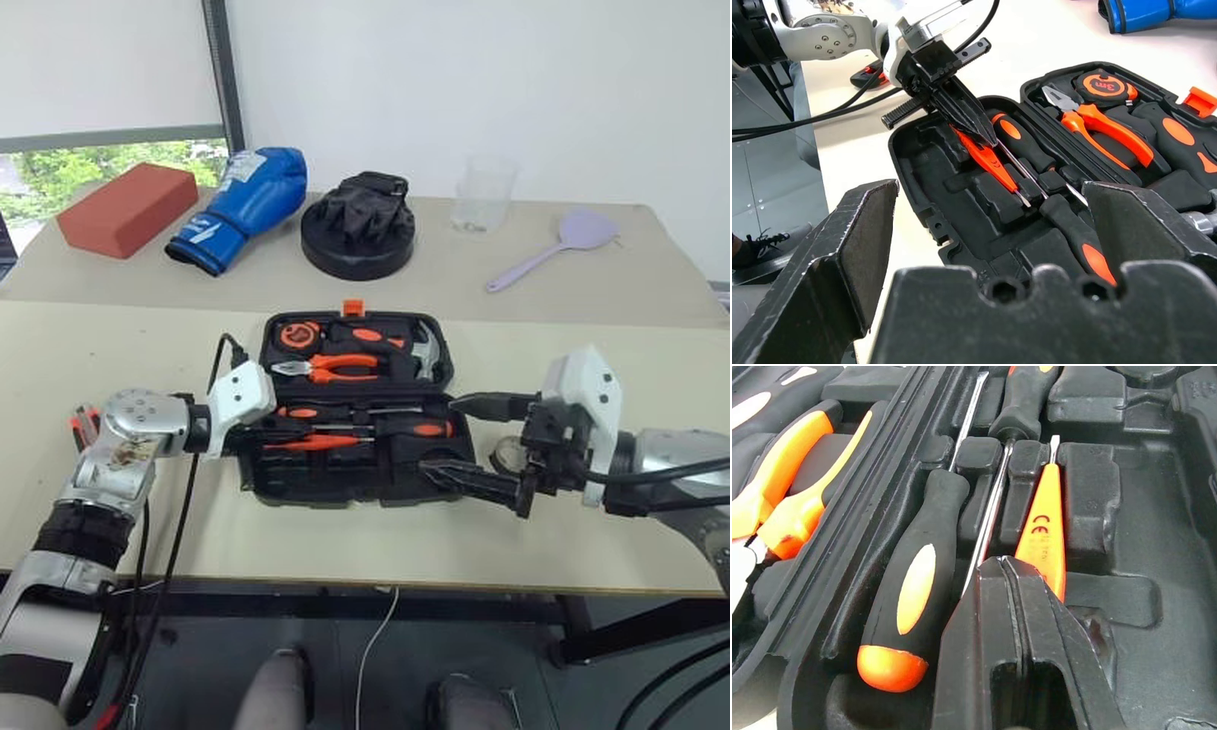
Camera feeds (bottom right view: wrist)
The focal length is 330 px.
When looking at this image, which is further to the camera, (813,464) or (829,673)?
(813,464)

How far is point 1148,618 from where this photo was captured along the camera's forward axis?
10.4 cm

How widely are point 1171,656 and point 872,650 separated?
0.088 metres

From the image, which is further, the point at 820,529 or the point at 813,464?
the point at 813,464

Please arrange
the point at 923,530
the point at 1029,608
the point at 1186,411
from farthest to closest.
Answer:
the point at 1186,411 → the point at 923,530 → the point at 1029,608

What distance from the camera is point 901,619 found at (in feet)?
0.305

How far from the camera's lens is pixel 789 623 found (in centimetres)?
9.7

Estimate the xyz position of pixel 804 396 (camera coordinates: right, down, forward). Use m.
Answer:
(-0.093, -0.083, 0.178)

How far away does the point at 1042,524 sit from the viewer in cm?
10.9

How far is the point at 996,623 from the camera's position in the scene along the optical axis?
7.8cm

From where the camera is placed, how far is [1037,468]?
125mm

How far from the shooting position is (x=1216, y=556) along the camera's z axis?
4.31 inches

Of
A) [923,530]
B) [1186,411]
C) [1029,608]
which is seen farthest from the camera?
[1186,411]

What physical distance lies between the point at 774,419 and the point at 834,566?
111 mm

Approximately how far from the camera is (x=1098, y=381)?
0.501 ft

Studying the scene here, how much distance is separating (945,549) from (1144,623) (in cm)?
6.9

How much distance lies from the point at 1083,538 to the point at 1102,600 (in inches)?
0.86

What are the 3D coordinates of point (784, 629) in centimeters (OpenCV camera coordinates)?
(-5.7, 2.4, 9.6)

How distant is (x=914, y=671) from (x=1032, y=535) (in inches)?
2.17

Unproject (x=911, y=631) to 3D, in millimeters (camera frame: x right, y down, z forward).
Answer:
(-18, 24, 92)

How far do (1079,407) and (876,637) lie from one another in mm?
131

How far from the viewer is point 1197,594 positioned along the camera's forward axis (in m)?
0.106
